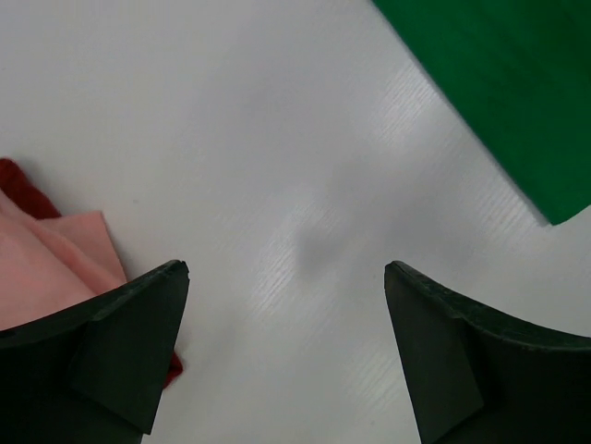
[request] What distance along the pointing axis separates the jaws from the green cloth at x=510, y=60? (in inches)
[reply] Roughly 8.0 inches.
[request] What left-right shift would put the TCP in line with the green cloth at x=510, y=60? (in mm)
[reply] 177 millimeters right.
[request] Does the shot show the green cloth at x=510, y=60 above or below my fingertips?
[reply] Above.
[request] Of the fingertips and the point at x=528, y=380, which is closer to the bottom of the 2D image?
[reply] The point at x=528, y=380.
